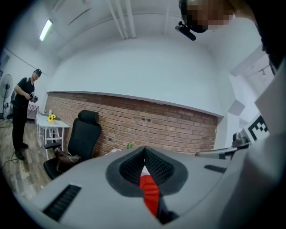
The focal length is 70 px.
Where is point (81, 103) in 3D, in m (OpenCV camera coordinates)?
(-1.097, -0.193, 0.959)

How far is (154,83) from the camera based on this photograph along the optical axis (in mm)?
748

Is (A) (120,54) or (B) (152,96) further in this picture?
(A) (120,54)

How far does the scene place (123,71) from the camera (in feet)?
2.67

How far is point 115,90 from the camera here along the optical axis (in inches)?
30.49

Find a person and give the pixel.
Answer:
(22,112)

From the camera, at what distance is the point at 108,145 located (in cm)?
81.2

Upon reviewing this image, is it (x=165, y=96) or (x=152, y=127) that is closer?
(x=165, y=96)

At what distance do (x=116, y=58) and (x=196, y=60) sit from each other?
1312 mm

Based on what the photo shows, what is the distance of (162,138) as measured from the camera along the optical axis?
77.7 centimetres

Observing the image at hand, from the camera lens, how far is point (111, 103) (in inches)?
35.52

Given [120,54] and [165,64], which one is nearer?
[165,64]

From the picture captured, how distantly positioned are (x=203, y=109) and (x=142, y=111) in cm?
75.4

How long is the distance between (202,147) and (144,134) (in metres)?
0.83

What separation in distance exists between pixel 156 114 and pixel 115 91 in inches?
22.95

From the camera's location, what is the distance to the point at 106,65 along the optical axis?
0.87m

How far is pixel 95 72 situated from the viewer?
2.857 ft

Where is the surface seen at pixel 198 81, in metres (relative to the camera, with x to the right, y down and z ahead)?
(0.748, -0.437, 0.716)
